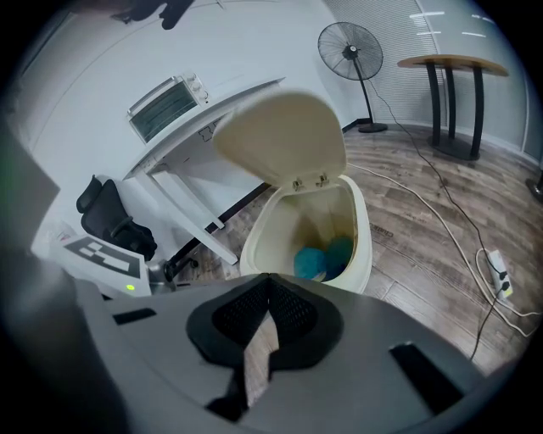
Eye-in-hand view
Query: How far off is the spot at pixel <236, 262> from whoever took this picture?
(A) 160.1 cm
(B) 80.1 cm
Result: (B)
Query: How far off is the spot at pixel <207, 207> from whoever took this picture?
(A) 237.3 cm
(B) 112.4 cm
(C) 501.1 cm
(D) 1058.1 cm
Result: (B)
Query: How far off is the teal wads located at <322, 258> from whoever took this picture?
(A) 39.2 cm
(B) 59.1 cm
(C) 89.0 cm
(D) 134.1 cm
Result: (A)
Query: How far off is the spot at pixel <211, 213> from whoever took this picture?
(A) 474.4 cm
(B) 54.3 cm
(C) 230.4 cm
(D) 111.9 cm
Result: (D)
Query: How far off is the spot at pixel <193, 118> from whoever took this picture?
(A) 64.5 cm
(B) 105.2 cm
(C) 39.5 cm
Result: (C)
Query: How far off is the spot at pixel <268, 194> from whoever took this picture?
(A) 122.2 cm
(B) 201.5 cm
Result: (A)
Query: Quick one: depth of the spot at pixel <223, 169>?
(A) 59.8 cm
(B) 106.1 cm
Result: (B)
